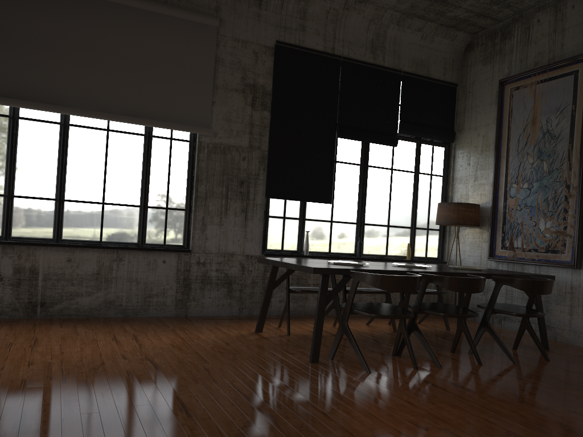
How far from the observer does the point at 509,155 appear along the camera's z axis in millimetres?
8433

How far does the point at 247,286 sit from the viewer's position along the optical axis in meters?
7.96

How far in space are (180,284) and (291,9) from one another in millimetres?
4709

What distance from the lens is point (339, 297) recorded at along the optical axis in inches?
342

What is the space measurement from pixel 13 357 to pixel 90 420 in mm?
1892

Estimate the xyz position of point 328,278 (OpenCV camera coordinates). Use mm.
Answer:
(397, 473, 5453)

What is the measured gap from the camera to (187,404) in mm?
3788

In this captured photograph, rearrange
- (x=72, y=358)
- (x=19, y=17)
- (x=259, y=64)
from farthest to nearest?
(x=259, y=64)
(x=19, y=17)
(x=72, y=358)

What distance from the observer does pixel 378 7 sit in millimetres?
8532

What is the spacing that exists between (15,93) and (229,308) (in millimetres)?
4166

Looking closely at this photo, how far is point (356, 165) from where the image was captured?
8.86 metres

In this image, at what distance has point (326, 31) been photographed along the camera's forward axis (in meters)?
8.43

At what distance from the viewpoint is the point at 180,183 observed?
7571 mm

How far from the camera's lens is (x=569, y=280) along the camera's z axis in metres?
7.39

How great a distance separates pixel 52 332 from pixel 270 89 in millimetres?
4749

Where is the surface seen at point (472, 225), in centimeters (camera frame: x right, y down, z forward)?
(308, -17, 859)

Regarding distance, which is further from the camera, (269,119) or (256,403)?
(269,119)

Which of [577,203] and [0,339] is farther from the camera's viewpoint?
[577,203]

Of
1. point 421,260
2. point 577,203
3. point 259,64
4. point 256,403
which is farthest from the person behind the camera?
point 421,260

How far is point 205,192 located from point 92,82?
2159 mm

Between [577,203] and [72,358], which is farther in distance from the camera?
[577,203]

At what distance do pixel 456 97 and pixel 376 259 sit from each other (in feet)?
11.8

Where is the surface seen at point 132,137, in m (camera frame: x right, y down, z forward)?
(-2.29, -1.40, 7.26)
